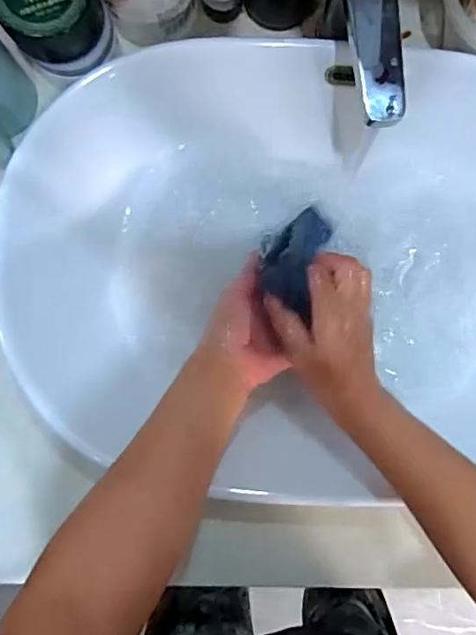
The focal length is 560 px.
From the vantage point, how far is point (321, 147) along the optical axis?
1.818 ft

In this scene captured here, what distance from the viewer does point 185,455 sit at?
1.318 feet

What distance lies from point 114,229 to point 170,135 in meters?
0.103

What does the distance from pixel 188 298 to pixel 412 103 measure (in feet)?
0.974

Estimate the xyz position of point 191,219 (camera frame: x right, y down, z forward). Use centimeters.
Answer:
(-4.2, -9.8, 56.5)

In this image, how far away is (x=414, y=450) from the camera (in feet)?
1.343

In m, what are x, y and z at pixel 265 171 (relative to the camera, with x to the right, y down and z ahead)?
(0.031, -0.147, 0.564)

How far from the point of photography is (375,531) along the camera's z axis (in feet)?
1.699

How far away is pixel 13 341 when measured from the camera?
480mm

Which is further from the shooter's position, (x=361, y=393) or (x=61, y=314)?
(x=61, y=314)

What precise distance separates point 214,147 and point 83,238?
0.152 m

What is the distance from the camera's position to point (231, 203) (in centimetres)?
56.9

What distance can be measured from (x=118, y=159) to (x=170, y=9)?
0.133m

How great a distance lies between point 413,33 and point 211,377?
0.391 metres

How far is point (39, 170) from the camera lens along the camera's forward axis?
490 mm

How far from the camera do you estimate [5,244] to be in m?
0.478

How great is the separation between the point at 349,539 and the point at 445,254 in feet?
0.988

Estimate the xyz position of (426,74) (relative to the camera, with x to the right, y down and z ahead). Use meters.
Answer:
(0.187, -0.238, 0.535)

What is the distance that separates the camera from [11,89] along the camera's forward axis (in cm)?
50.9
